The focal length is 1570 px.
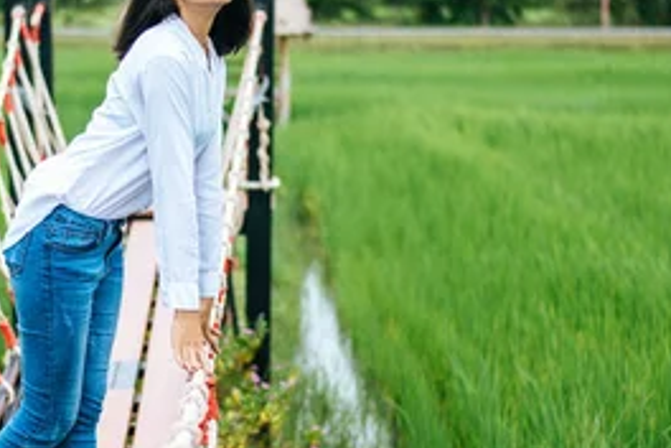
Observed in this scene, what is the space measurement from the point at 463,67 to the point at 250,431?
16408mm

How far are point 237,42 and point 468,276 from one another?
357cm

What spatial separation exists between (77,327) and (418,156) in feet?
26.0

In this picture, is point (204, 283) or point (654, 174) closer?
point (204, 283)

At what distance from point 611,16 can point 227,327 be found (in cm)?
2764

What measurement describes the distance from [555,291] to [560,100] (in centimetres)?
932

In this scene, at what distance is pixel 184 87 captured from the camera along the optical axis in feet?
7.97

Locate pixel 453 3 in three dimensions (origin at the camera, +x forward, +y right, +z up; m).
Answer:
(32.38, 2.40, 4.49)

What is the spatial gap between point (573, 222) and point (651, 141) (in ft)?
11.5

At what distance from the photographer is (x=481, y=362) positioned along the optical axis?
471 centimetres

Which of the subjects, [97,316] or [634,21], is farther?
[634,21]

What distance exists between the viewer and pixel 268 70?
17.1ft

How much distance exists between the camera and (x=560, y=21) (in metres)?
32.6

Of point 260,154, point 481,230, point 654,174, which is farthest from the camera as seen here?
point 654,174

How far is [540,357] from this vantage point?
15.9ft

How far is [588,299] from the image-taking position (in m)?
5.51

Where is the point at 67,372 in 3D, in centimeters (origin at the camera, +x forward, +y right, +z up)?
(258, -44, -25)

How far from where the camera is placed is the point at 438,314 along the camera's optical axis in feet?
18.9

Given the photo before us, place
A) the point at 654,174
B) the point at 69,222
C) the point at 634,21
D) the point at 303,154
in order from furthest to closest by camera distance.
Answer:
the point at 634,21, the point at 303,154, the point at 654,174, the point at 69,222

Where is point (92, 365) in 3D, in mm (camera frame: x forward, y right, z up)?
(2674, -417, -243)

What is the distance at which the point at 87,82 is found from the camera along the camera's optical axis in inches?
586

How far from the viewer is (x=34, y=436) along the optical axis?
103 inches

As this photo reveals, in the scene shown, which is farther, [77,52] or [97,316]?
[77,52]
